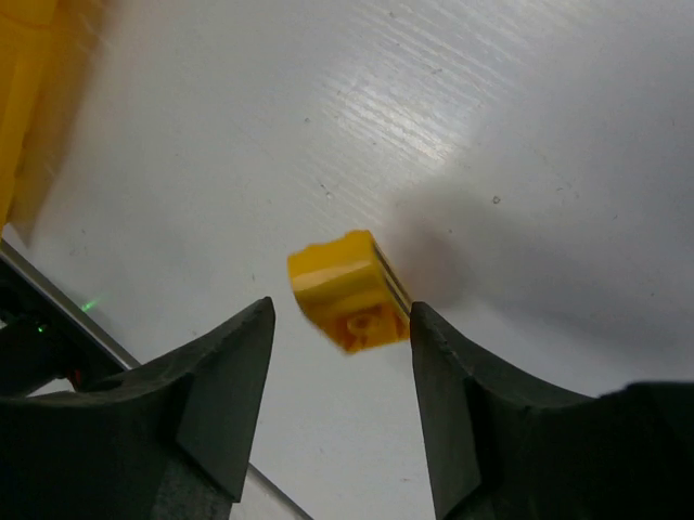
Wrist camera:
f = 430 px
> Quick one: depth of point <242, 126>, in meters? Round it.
0.21 m.
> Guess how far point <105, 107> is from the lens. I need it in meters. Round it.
0.25 m.
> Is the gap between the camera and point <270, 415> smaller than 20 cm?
Nope.
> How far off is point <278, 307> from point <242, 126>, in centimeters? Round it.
10 cm.
